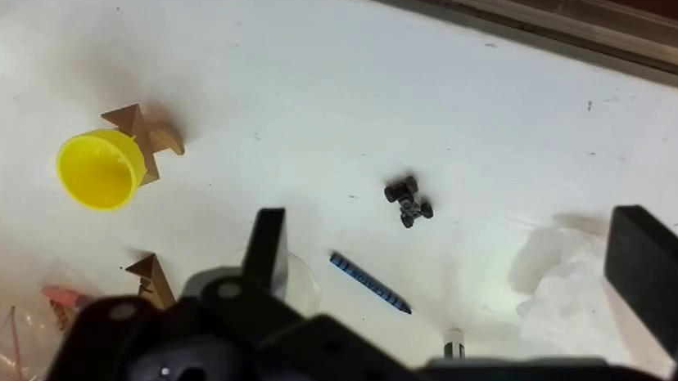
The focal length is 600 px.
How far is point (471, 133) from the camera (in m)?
0.454
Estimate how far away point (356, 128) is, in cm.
46.7
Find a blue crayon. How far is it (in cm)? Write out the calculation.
Location: (372, 281)
Edges: (331, 255), (411, 311)
Span in pixels = √((411 - 331)² + (311 - 255)²) = 98 px
Physical span ≈ 8.6 cm
Depth = focal length × physical span / span in pixels = 600 × 8.6 / 98 = 52.7 cm
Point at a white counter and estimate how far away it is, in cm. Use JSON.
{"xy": [334, 63], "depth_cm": 45.0}
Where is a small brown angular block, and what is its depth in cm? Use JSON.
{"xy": [142, 136], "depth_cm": 45.9}
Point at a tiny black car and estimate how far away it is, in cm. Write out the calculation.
Location: (408, 201)
Edges: (397, 182), (417, 217)
Span in pixels = √((417 - 397)² + (217 - 182)²) = 40 px
Physical span ≈ 3.2 cm
Depth = focal length × physical span / span in pixels = 600 × 3.2 / 40 = 48.0 cm
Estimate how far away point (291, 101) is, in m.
0.466
